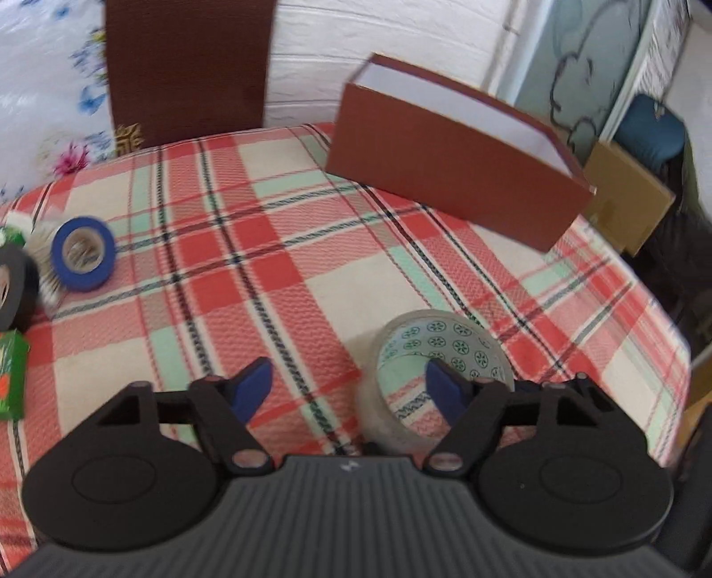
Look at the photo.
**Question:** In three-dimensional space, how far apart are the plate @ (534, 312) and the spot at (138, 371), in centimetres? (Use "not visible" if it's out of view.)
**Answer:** not visible

**Question:** From this vantage point, how far off is the spot at (346, 162), in centimetres?
**Answer:** The spot at (346, 162) appears at a camera distance of 31.3cm.

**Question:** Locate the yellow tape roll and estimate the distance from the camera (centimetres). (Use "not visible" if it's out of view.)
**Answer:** not visible

**Question:** Which is the far one, the spot at (356, 182) or the spot at (143, 482)?
**Answer:** Between the spot at (356, 182) and the spot at (143, 482), the greater distance from the camera belongs to the spot at (356, 182).

**Question:** Where in the image do you see a blue tape roll, and how far from the camera (in centimetres)? (Use "not visible" if it's out of view.)
**Answer:** (82, 254), 18.3cm

